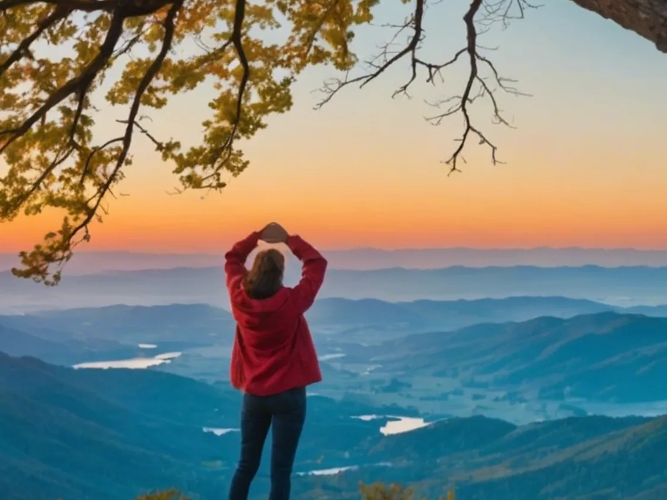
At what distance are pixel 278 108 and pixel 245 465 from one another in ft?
17.4

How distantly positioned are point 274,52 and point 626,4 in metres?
5.07

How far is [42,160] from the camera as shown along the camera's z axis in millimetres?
10192

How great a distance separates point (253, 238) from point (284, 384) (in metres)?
1.34

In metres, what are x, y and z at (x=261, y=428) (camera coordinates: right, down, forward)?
(-0.56, 1.34, 7.61)

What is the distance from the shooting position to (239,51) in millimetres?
11727

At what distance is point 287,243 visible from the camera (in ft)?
26.1

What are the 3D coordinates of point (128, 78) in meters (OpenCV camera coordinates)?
(-2.39, -2.00, 11.08)

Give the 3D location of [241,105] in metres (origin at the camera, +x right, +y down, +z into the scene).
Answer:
(-1.13, -1.77, 11.59)

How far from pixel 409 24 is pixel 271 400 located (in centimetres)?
641

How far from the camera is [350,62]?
1259cm

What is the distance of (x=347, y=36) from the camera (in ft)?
41.1

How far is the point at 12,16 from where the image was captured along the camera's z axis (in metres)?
9.40

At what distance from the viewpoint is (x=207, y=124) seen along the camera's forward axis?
11278 millimetres

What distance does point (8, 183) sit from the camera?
1005 cm

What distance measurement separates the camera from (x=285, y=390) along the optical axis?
24.3 ft
